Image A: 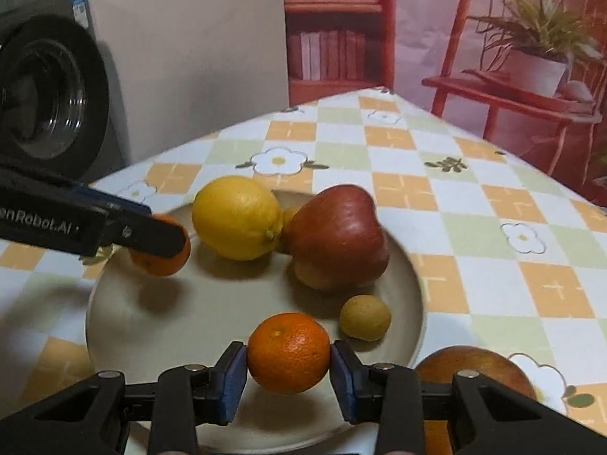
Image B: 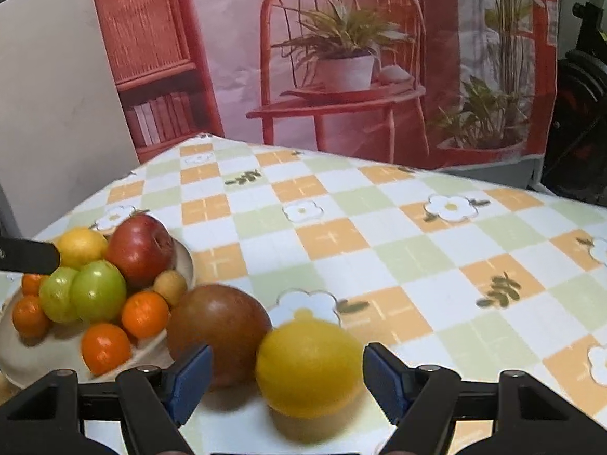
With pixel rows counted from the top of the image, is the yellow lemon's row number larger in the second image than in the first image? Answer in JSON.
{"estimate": "yes"}
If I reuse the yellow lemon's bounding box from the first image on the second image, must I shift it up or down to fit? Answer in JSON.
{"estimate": "down"}
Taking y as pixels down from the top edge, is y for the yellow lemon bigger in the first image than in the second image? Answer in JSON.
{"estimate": "no"}
